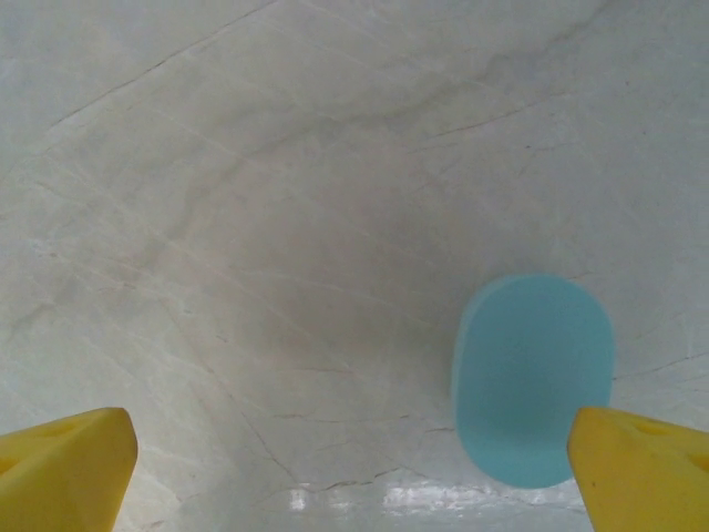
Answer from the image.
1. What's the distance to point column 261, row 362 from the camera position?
6.0 inches
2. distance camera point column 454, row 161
5.6 inches
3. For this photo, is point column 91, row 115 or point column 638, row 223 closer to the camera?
Point column 638, row 223
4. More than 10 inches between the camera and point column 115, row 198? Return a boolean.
False
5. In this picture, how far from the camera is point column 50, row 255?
6.3 inches
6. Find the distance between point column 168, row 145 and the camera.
6.0 inches
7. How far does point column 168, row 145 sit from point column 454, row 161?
3.9 inches
